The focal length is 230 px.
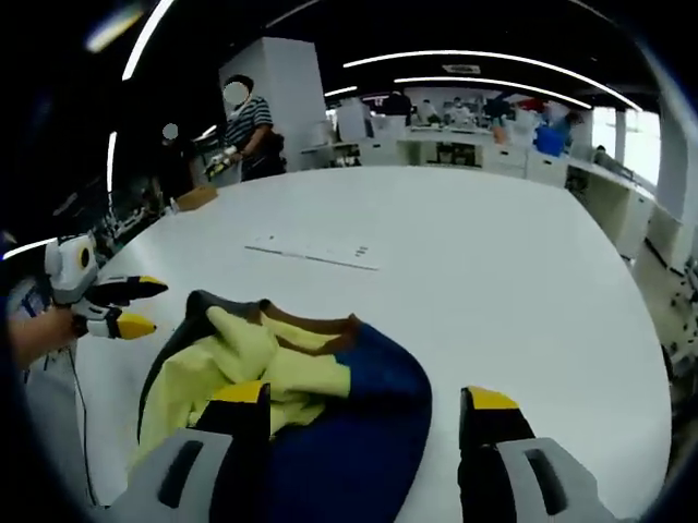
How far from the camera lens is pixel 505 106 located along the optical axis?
3341 millimetres

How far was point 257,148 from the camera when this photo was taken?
1.263m

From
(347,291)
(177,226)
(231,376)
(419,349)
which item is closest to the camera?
(231,376)

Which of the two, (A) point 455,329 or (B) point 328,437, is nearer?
(B) point 328,437

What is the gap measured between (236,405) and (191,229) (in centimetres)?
83.6

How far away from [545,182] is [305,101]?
9.312ft

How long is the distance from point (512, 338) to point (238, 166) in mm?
1564

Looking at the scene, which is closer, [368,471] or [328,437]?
[368,471]

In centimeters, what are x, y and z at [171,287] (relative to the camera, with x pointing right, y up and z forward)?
(-38.7, -1.5, 36.0)

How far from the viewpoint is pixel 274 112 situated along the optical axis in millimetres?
1940

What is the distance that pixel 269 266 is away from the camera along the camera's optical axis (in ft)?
1.145

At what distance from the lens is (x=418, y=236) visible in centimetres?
35.0

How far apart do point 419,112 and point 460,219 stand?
5.542 meters

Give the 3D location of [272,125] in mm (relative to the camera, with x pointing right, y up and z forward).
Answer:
(-612, 1076, 1266)

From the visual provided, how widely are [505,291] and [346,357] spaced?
7.75 inches

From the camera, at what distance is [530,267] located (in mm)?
255

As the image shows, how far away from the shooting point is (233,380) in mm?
158

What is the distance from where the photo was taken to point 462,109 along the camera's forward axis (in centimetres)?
391.9

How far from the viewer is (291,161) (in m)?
2.279

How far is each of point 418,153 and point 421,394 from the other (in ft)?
9.211

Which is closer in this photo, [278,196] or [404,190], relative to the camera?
[404,190]

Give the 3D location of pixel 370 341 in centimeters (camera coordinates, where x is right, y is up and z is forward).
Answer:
(0.9, -5.4, 19.6)

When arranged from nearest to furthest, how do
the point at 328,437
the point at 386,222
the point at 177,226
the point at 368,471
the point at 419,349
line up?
the point at 368,471
the point at 328,437
the point at 419,349
the point at 386,222
the point at 177,226
